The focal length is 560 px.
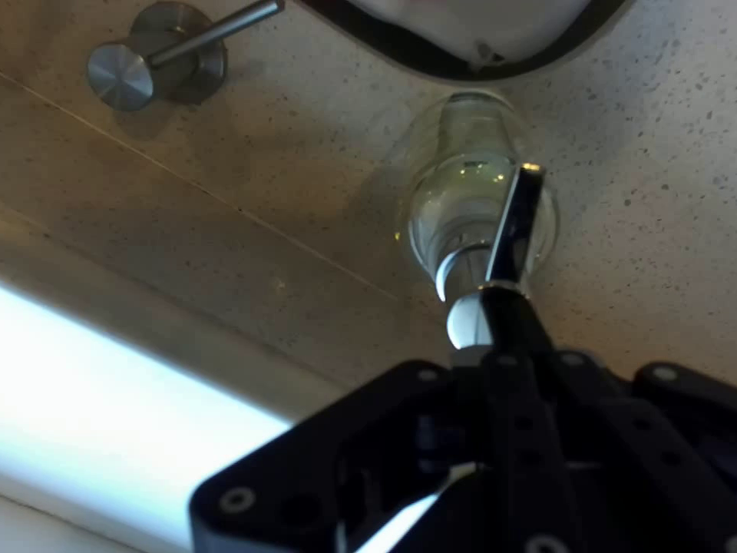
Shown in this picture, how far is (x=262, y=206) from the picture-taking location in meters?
0.36

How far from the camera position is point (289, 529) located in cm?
8.7

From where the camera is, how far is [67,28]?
12.89 inches

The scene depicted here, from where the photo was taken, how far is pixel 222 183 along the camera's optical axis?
1.182 ft

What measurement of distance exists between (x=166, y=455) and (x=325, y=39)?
0.23 m

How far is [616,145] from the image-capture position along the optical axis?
0.32m

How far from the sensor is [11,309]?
0.21 m

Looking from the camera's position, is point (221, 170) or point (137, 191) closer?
point (137, 191)

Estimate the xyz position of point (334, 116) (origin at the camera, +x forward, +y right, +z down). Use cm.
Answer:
(33.3, -2.0, -9.4)

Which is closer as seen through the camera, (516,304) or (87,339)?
(516,304)

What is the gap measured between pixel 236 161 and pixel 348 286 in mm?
104

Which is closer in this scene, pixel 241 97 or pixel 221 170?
pixel 241 97

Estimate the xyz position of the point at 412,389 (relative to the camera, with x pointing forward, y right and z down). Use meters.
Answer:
(0.113, 0.009, 0.023)

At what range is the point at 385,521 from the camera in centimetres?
11.1

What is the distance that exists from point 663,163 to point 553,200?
0.07 m

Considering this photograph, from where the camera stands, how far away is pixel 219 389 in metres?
0.22

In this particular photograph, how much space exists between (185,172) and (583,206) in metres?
0.25
